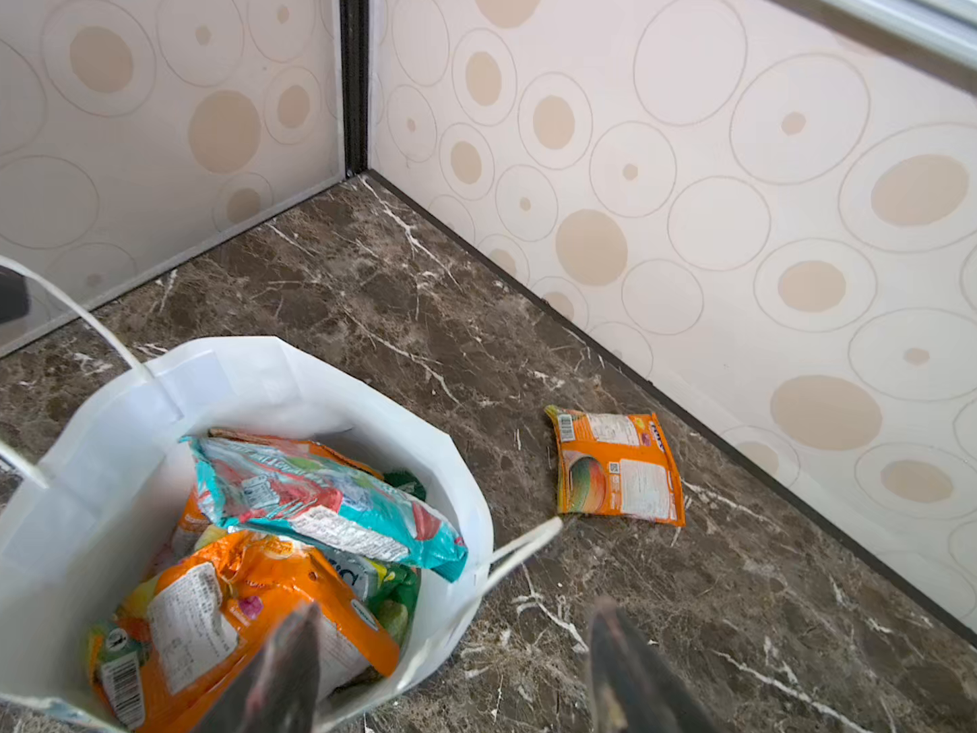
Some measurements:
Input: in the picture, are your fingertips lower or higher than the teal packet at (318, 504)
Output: lower
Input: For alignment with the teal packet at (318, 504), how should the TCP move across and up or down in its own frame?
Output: 6.8 centimetres to the left; 7.7 centimetres down
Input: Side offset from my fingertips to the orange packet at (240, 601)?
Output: 11.2 centimetres to the left
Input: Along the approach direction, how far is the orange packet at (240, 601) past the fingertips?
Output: 10.4 centimetres
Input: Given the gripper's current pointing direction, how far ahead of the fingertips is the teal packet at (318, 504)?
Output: 12.1 centimetres
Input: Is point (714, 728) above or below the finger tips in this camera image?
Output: below
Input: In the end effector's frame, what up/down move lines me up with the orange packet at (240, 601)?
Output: 12.6 centimetres down
